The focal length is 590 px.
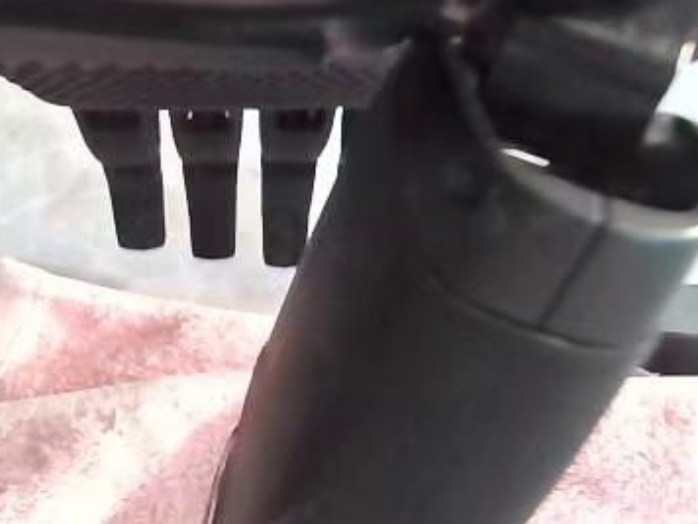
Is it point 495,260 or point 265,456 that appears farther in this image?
point 265,456

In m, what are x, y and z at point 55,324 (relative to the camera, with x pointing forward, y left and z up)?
(0.188, 0.099, -0.021)

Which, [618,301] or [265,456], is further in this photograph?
[265,456]

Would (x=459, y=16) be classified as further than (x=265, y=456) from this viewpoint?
No

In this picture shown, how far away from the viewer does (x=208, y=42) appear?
51mm

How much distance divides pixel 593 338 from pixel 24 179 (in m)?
0.22

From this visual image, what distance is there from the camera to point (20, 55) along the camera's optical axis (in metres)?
0.06

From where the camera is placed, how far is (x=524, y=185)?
0.05 m

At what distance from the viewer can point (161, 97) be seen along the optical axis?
7.5 centimetres

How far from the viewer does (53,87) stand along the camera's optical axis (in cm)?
7.0

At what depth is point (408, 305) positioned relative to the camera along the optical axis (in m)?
0.05

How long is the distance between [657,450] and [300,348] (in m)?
0.15

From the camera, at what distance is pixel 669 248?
0.05 m

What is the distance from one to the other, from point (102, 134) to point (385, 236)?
0.11m

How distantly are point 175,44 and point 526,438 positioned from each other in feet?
0.16

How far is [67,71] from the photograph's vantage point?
0.07 meters

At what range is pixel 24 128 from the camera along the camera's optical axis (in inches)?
8.46

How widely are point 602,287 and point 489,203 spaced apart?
12mm

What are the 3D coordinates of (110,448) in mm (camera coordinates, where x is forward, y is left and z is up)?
(171, 73, -57)

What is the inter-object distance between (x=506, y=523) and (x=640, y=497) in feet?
0.45

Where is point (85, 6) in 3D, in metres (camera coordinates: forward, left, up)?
(0.047, 0.022, 0.022)
